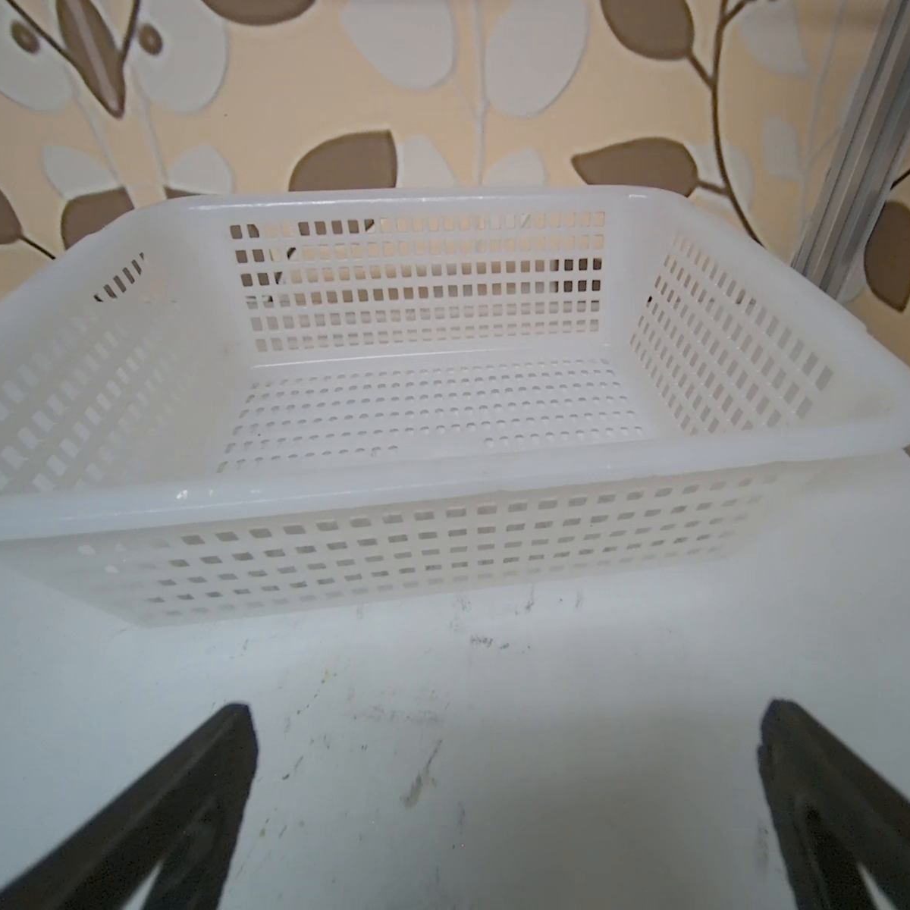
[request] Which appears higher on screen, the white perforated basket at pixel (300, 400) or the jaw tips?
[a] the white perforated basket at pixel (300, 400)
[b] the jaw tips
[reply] a
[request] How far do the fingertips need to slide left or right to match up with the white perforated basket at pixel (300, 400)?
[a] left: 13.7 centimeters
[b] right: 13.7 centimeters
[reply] a
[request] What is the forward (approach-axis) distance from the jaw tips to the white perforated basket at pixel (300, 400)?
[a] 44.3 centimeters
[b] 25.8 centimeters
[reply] b
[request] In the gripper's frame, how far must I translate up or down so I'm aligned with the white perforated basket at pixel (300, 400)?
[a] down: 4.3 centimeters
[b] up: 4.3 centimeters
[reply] a
